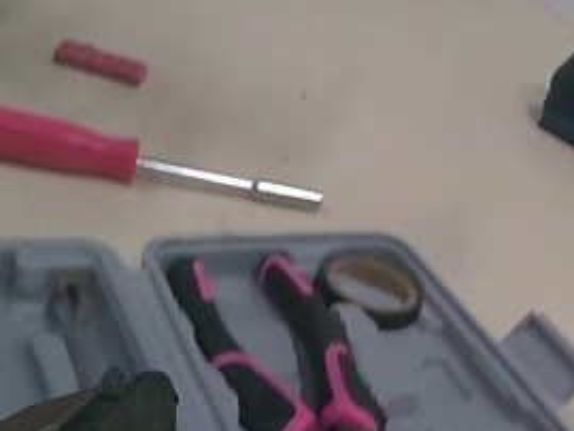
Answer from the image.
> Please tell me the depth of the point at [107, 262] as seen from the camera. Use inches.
12.0 inches
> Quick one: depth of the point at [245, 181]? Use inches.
16.5 inches
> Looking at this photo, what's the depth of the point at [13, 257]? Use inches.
11.8 inches
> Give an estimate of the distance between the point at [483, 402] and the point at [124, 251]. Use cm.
15.6 centimetres
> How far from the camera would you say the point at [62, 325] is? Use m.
0.285 metres
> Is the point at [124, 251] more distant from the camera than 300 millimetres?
Yep
